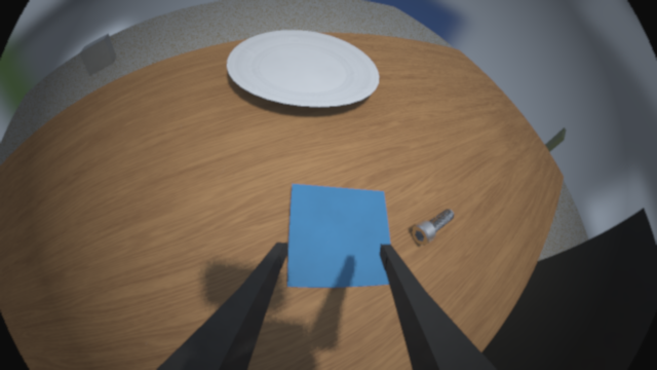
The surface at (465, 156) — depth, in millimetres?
319
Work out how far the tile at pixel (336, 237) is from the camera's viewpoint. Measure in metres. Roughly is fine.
0.20
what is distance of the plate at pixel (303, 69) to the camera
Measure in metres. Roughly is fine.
0.33
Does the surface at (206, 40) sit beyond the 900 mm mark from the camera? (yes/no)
yes
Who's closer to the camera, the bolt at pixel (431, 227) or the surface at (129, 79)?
bolt at pixel (431, 227)
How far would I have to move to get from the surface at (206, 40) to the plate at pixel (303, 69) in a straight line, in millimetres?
2420
